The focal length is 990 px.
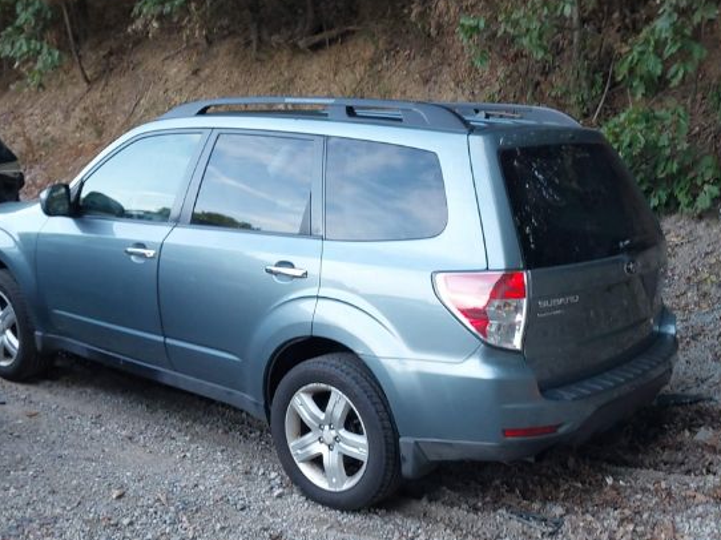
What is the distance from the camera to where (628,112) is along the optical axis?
8650mm

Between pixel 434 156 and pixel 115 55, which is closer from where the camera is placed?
pixel 434 156

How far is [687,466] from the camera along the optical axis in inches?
197

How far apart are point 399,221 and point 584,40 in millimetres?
5994

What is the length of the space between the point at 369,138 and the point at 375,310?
87cm

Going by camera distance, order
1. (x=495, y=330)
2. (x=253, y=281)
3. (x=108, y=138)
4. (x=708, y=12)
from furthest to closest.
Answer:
(x=108, y=138)
(x=708, y=12)
(x=253, y=281)
(x=495, y=330)

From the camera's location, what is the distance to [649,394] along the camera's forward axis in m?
4.85

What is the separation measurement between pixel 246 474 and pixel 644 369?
2.09 metres

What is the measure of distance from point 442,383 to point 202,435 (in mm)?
2015

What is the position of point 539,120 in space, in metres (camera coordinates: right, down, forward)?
(0.91, -0.76, 5.03)

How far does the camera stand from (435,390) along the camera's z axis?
4206mm

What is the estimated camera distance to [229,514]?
464cm

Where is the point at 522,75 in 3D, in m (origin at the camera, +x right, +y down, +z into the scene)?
(1.67, -2.00, 10.23)

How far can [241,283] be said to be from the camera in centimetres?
496

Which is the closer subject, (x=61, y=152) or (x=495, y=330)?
(x=495, y=330)

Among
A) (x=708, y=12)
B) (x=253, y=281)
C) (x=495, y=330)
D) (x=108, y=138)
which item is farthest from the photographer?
(x=108, y=138)

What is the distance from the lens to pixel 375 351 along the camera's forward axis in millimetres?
4389

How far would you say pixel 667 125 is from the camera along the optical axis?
28.5ft

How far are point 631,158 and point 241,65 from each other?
6.92 m

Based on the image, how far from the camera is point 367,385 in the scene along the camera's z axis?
444 centimetres

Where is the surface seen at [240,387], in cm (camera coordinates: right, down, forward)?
(-62, 61, 508)

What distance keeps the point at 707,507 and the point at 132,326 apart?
3.22 meters

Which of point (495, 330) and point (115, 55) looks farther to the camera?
point (115, 55)
